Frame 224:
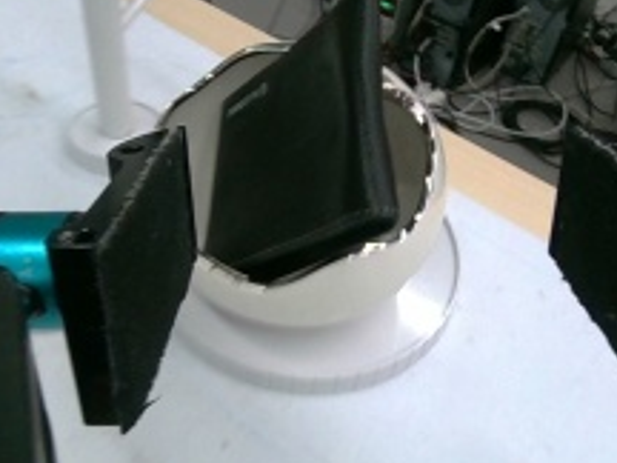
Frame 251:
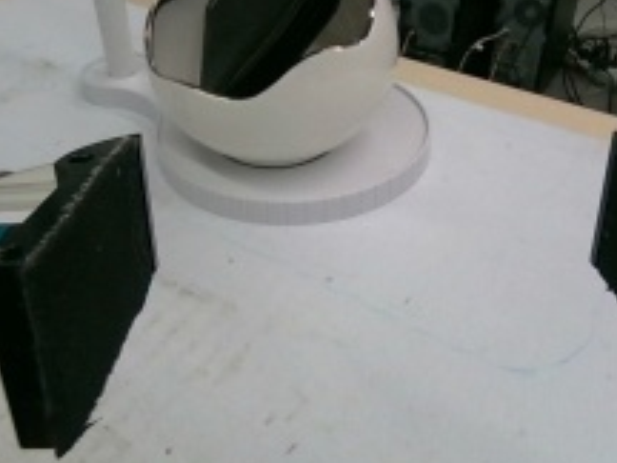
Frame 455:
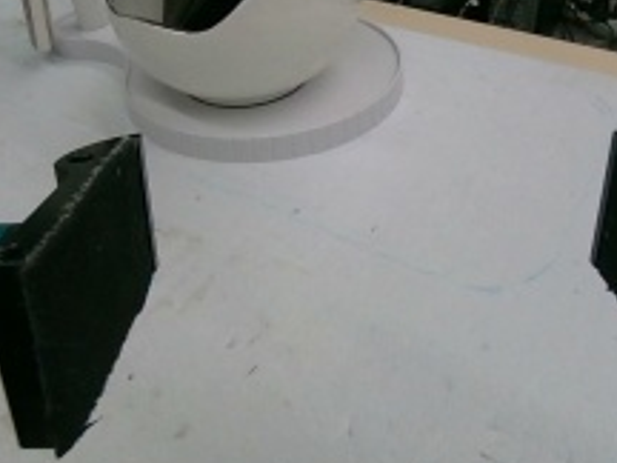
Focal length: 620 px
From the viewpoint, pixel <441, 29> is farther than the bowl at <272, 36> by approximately 15.3 centimetres.
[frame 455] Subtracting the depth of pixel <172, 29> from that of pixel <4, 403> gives -6.3 centimetres.
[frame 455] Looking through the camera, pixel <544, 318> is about 23.5 centimetres away.
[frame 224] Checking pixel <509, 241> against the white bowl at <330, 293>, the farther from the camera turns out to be pixel <509, 241>.
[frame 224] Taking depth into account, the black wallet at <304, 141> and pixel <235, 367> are 11.4 centimetres apart.
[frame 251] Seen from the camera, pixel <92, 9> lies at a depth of 56.9 centimetres.
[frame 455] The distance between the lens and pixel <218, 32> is 27.9 centimetres.
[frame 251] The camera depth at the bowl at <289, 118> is 29.4 centimetres.
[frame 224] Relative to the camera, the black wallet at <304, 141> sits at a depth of 23.7 centimetres.
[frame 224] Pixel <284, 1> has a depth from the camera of 193.7 centimetres.
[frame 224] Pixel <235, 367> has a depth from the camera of 28.9 centimetres.
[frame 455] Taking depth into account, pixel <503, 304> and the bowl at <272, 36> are 15.7 centimetres apart.
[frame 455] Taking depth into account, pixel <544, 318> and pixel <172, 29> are 20.4 centimetres apart.
